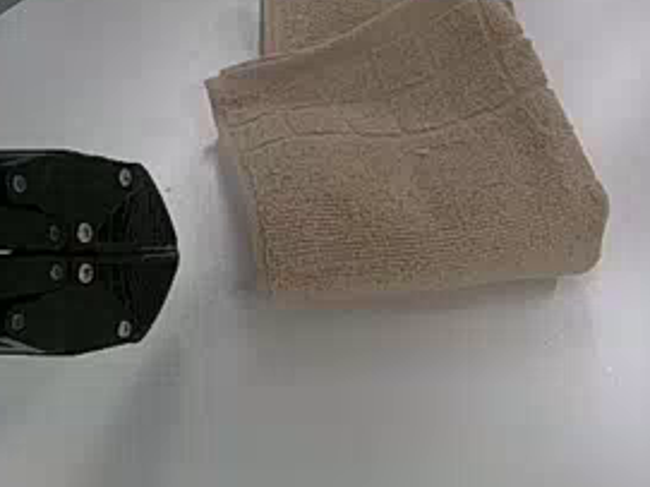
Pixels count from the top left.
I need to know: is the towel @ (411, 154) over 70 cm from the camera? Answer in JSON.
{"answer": false}
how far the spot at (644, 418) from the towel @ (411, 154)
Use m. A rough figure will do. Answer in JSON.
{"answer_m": 0.18}
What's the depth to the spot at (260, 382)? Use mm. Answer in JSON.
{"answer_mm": 216}
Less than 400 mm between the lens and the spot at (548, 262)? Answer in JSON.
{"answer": true}
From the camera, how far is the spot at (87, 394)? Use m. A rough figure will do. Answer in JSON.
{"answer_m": 0.20}
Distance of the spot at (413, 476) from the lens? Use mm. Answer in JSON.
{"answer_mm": 206}
